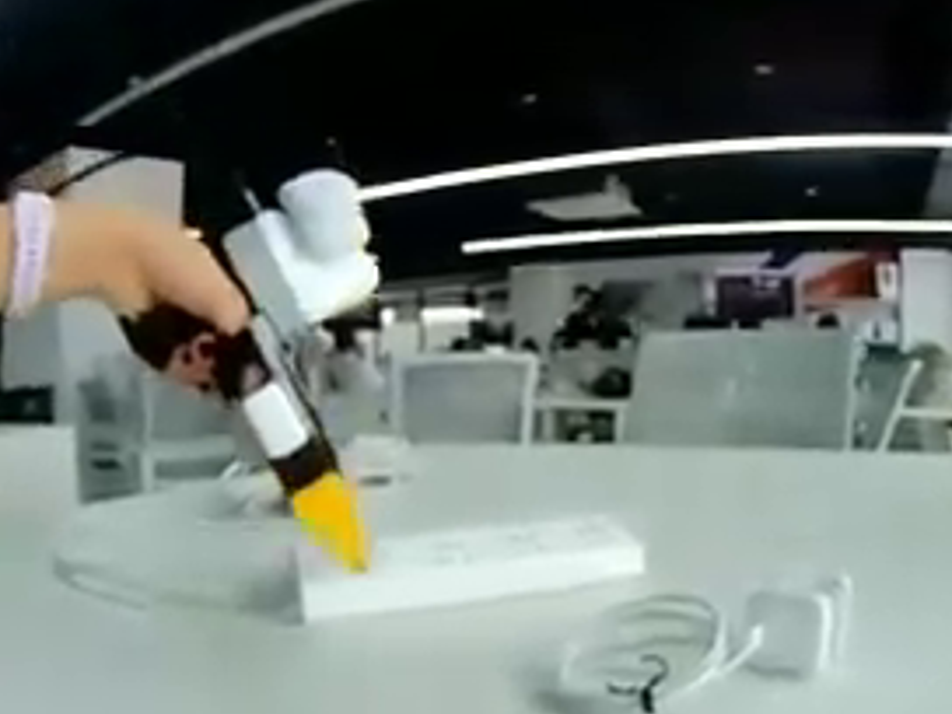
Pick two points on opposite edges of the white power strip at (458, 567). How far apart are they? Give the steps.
Real size: about 19.5 cm
Edges: (299, 585), (640, 547)
Size in pixels = sqrt((640 - 299)^2 + (585 - 547)^2) = 343 px
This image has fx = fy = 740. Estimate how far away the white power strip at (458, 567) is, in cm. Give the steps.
Depth = focal length * real size / size in pixels = 740 * 19.5 / 343 = 42.1 cm
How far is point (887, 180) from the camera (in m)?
4.244
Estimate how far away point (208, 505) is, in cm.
69.2
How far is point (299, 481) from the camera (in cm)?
33.6
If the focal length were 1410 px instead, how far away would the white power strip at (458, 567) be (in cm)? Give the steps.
Depth = focal length * real size / size in pixels = 1410 * 19.5 / 343 = 80.2 cm
